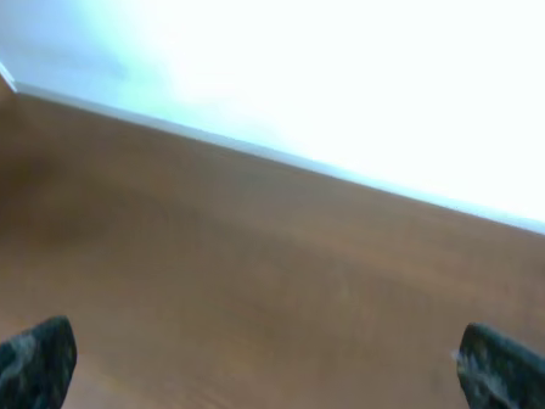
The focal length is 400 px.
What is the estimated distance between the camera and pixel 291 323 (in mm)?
539

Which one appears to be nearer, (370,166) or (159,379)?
(159,379)

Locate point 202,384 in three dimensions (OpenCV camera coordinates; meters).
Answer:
(-0.089, 0.229, 0.504)

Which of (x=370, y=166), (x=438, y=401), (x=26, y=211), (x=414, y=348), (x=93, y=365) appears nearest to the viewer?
(x=438, y=401)

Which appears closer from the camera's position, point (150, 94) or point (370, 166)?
point (370, 166)

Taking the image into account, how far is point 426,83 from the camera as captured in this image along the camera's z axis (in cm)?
48.4

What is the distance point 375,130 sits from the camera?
1.894 feet

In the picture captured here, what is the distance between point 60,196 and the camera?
0.73 meters

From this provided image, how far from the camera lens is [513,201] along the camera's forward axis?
56.4 cm

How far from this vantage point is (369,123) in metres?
0.57

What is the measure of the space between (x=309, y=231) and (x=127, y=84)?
0.46 m

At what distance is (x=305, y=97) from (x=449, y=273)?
12.82 inches

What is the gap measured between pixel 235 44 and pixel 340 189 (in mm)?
281

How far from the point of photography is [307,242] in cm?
61.0

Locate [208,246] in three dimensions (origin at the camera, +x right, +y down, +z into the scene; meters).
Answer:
(-0.101, 0.066, 0.627)

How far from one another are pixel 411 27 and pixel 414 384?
417 millimetres

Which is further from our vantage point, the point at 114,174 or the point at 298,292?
the point at 114,174

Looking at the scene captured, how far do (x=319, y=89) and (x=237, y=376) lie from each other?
0.41 meters

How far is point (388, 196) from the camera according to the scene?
2.110 feet

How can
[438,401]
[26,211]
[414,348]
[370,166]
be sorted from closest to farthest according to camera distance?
[438,401]
[414,348]
[370,166]
[26,211]

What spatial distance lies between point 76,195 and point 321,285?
0.48 m

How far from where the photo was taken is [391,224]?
61.1 cm

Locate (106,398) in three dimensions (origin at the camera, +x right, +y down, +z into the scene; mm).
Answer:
(-214, 250, 506)
